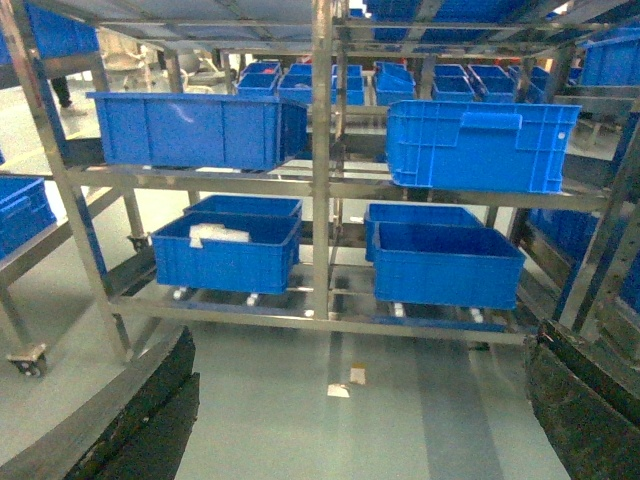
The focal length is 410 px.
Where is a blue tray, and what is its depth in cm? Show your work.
Location: (427, 264)
Edge pixels: (375, 260), (520, 270)
Size in the image = √((520 - 375)² + (270 - 260)²) = 145 px
Real size ≈ 42.2 cm
Distance = focal length × real size / size in the image = 410 × 42.2 / 145 = 119.3 cm
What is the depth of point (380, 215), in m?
1.765
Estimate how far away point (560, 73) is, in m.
1.384
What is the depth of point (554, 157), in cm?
76.3
